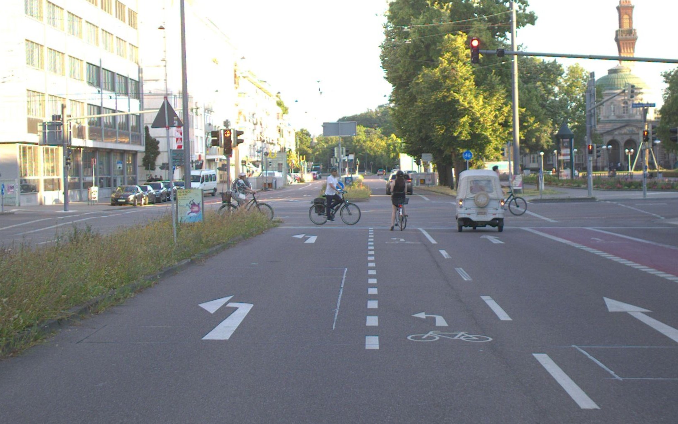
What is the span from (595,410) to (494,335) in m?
4.33

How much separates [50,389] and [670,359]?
5232mm

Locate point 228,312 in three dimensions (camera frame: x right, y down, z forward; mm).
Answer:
(-1230, 1116, 15971)

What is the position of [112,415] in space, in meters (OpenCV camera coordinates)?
(-1.47, 1.31, 9.29)

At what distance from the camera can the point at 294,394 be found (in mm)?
10178

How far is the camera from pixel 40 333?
41.6 ft

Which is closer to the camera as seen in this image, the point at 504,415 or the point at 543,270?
the point at 504,415

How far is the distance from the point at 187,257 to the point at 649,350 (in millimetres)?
12165

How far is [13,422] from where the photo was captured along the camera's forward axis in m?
8.88

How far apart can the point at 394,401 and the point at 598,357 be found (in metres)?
3.14

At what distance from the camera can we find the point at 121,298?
16.5 m

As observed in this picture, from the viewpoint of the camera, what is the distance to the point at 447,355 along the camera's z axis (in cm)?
1239

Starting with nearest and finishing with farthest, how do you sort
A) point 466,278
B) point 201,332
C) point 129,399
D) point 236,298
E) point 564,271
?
point 129,399
point 201,332
point 236,298
point 466,278
point 564,271

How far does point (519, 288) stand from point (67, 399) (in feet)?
35.0

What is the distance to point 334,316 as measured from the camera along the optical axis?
15672 millimetres

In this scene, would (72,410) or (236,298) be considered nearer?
(72,410)

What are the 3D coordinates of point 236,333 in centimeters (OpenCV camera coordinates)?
(-100, 118, 1399)

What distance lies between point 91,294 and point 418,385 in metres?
5.96

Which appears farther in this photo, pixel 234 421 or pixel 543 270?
pixel 543 270

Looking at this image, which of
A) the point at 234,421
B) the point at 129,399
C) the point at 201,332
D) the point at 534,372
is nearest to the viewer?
the point at 234,421

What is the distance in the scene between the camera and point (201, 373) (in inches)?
442

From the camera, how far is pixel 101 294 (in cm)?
1608

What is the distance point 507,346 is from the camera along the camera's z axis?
12951 millimetres
